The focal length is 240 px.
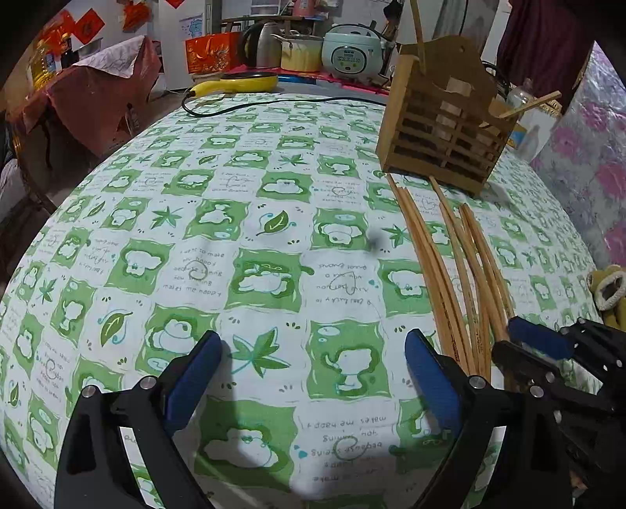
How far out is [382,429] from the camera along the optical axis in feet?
0.319

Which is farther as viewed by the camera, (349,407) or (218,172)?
(218,172)

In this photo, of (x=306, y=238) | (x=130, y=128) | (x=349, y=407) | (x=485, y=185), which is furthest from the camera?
(x=130, y=128)

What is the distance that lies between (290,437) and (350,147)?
0.968ft

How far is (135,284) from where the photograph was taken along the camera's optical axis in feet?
0.406

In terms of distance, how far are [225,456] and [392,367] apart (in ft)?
0.320

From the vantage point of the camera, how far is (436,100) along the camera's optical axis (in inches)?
7.01

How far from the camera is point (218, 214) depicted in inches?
6.71

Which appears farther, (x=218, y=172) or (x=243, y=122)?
(x=243, y=122)

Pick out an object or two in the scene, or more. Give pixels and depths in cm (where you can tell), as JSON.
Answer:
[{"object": "floral-covered bulk", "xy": [587, 176]}, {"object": "black cord", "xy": [260, 103]}, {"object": "rice cooker", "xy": [352, 51]}, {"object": "holder", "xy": [442, 133], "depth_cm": 20.7}, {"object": "chopsticks", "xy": [439, 275], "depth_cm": 16.3}, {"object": "yellow electric pan", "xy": [247, 82], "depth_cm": 42.3}]

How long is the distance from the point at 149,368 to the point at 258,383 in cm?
6.0

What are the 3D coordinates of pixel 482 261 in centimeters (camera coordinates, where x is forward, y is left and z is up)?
(18.5, -15.7, 0.6)

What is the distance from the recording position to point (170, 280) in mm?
130

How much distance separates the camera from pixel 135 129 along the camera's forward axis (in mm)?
1187

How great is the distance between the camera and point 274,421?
0.095 m

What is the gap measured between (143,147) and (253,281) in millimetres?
286

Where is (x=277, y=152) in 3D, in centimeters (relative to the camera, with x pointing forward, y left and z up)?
(24.0, 4.0, 12.5)

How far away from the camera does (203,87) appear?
0.342m
